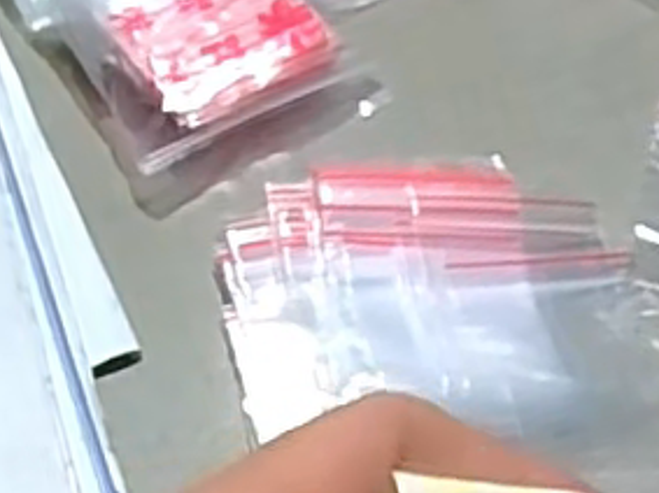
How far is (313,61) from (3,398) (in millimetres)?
130

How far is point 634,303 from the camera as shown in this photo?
0.32m

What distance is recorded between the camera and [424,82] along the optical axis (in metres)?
0.38

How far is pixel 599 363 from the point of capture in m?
0.31

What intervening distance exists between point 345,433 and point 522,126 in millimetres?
180

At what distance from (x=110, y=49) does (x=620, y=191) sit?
139 millimetres

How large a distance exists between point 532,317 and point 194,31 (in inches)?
4.76

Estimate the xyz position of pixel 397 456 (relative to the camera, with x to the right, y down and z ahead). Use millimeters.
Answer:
(10, 32, 203)

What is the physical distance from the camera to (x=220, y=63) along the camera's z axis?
0.36m

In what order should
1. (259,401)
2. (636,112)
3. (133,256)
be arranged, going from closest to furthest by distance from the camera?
(259,401), (133,256), (636,112)

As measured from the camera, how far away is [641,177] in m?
0.35

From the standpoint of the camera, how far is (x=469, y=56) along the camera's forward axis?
1.257ft

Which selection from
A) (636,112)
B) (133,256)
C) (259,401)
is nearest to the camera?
(259,401)

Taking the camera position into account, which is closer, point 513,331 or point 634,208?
point 513,331

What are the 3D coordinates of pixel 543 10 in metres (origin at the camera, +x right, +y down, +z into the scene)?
(0.063, -0.069, 0.397)

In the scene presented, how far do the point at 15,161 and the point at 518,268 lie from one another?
132 millimetres

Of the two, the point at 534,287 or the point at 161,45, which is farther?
the point at 161,45

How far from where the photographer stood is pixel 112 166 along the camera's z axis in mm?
355

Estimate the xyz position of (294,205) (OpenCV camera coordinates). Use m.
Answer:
(-0.009, -0.010, 0.328)

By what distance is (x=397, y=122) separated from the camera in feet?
1.19

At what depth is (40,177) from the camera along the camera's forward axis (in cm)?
34.7

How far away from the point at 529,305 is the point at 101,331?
4.00 inches
